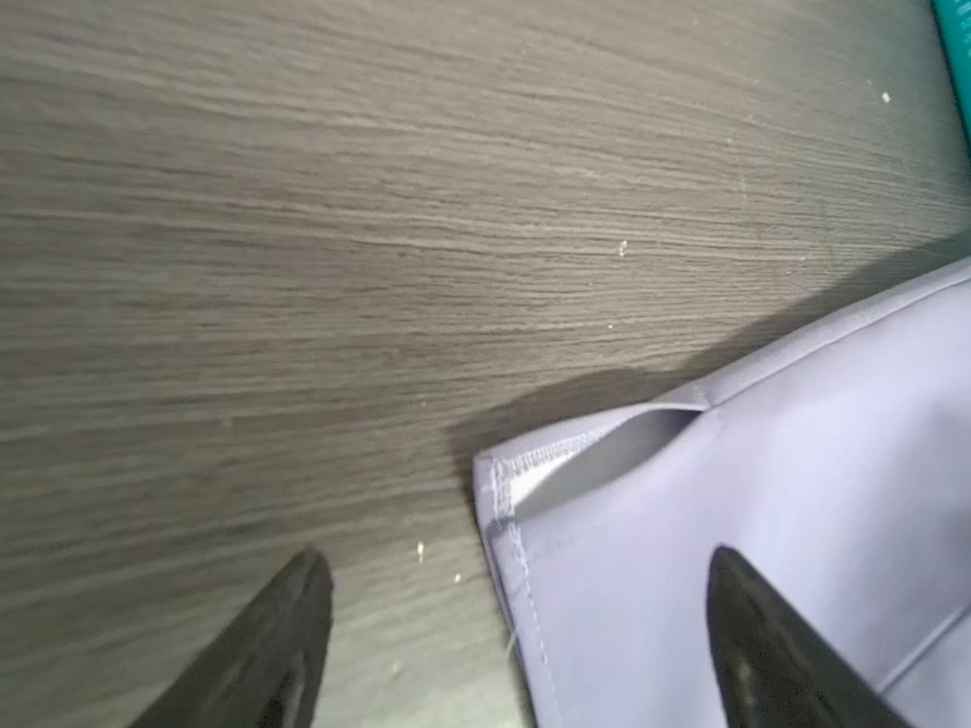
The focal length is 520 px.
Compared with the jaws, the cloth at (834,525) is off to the right.
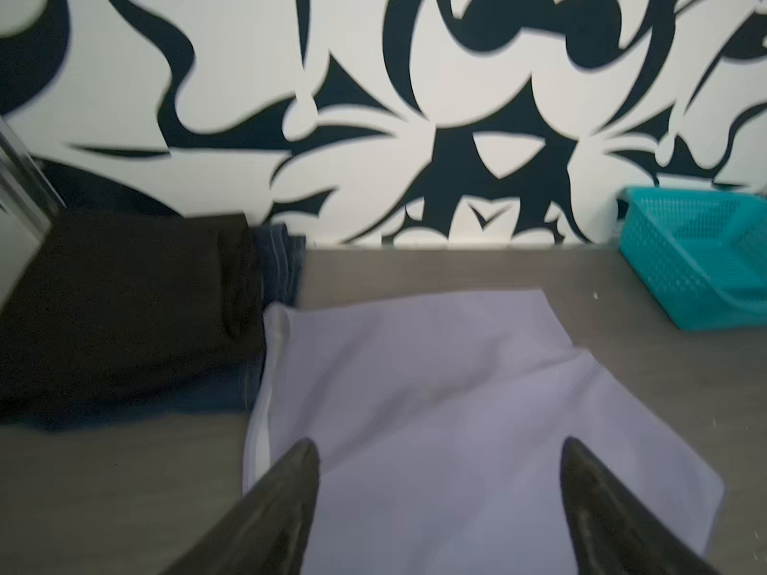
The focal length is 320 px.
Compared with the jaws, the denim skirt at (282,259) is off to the left.
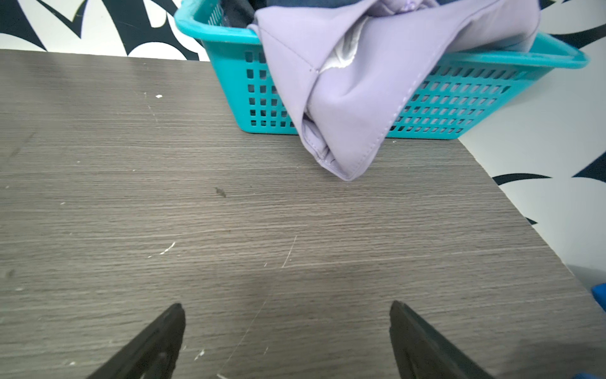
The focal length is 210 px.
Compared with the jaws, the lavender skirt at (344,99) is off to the right.
